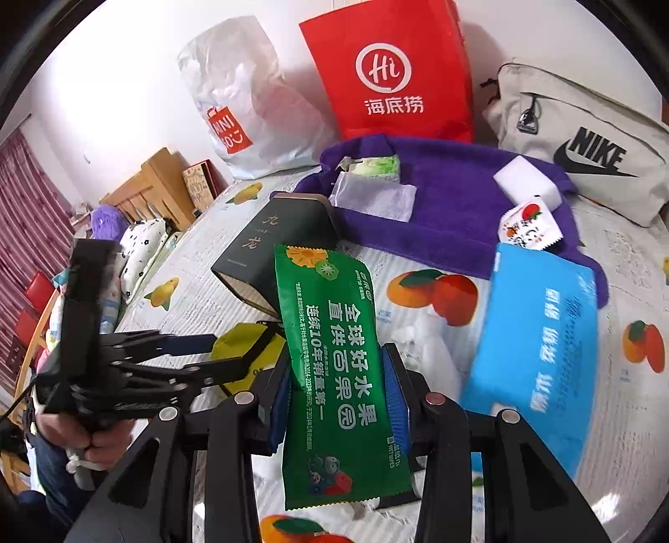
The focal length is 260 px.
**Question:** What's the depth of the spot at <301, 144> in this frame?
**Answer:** The estimated depth of the spot at <301, 144> from the camera is 40.4 centimeters.

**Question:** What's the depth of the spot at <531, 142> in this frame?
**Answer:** The estimated depth of the spot at <531, 142> from the camera is 23.9 centimeters.

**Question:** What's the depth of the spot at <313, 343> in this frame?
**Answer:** The estimated depth of the spot at <313, 343> from the camera is 10.4 centimeters.

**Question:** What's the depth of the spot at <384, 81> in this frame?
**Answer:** The estimated depth of the spot at <384, 81> from the camera is 29.0 centimeters.

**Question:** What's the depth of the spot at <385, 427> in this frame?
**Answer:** The estimated depth of the spot at <385, 427> from the camera is 9.4 centimeters.

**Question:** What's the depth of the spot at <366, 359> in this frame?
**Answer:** The estimated depth of the spot at <366, 359> from the camera is 10.8 centimeters.

